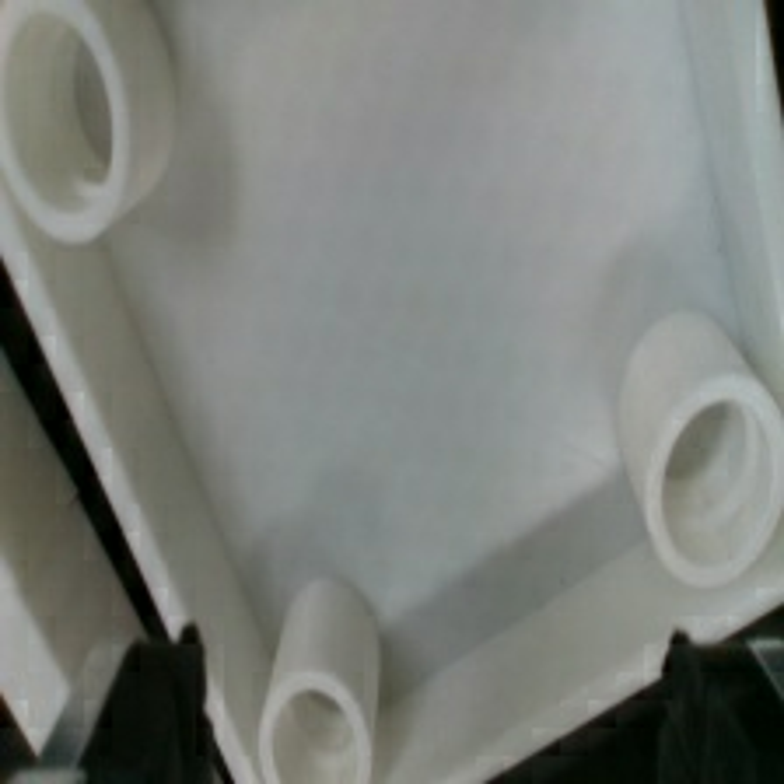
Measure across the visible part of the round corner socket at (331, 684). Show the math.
Real span ≈ 3.3 cm
Edge pixels: (270, 680), (375, 688)
Span in the image = √((375 - 270)² + (688 - 680)²) = 105 px
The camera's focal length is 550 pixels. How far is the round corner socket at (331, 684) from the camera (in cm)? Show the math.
Distance = focal length × real span / span in the image = 550 × 3.3 / 105 = 17.3 cm
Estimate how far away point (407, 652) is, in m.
0.189
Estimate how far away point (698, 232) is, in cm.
15.1
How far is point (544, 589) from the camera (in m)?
0.180
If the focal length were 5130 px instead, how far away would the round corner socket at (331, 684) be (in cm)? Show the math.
Distance = focal length × real span / span in the image = 5130 × 3.3 / 105 = 161.2 cm
